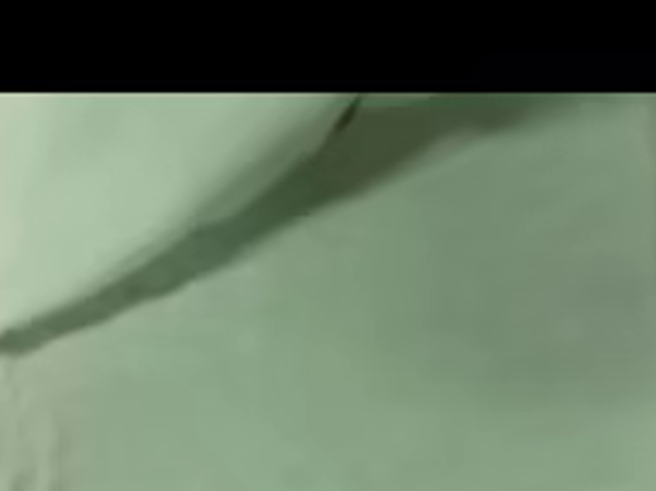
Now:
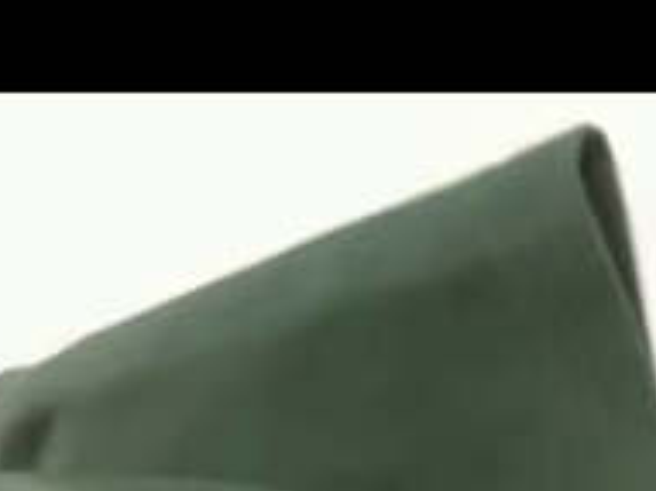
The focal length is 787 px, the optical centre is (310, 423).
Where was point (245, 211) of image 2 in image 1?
out of view
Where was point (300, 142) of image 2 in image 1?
out of view
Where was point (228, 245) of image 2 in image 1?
out of view
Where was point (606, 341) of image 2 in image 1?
out of view
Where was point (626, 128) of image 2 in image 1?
out of view
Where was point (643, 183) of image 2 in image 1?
out of view
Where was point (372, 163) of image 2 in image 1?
out of view
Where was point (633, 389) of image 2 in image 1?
out of view
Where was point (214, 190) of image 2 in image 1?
out of view
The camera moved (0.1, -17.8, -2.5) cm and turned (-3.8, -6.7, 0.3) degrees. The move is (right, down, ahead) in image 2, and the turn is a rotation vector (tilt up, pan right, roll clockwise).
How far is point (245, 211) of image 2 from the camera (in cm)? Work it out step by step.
In image 1: out of view, so can't triangulate
Depth by eye ≈ 26.2 cm
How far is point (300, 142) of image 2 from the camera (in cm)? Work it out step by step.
In image 1: out of view, so can't triangulate
Depth by eye ≈ 23.5 cm
